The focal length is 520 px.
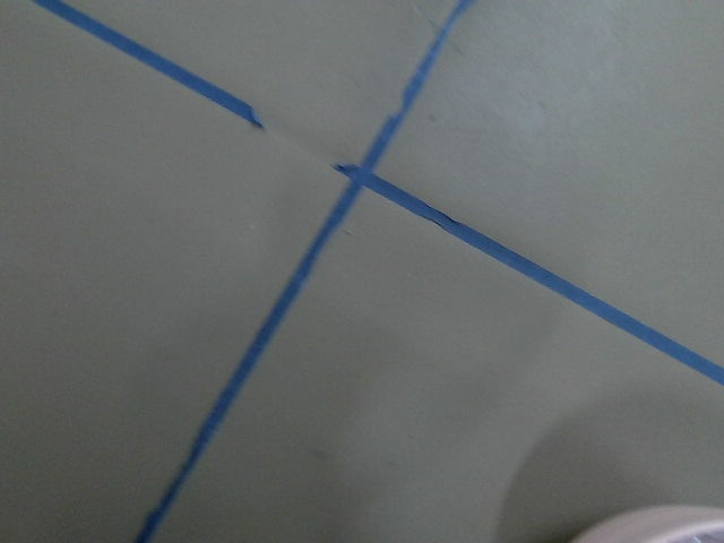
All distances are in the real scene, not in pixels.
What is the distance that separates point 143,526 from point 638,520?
0.964 feet

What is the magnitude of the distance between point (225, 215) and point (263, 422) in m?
0.137

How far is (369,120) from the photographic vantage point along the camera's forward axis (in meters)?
0.348

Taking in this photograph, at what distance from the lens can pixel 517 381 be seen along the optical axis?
341 mm

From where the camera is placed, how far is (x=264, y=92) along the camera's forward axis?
34.8 centimetres

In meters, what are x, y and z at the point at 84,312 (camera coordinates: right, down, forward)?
(-0.181, 0.028, 0.339)

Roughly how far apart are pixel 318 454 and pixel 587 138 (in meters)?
0.274

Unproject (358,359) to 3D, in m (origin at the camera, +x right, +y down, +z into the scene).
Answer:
(-0.003, 0.058, 0.341)

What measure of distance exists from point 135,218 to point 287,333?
0.410ft

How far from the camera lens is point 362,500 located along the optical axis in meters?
0.336

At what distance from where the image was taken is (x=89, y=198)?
1.125ft

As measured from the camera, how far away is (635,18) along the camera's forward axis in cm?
35.5

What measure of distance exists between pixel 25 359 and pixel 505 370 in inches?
12.25

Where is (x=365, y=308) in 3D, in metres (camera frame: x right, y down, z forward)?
(0.002, 0.025, 0.342)

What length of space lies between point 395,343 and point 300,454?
94 millimetres

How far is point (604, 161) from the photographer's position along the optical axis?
0.349 meters

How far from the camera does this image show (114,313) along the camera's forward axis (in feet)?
1.114

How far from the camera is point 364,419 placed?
0.339 m
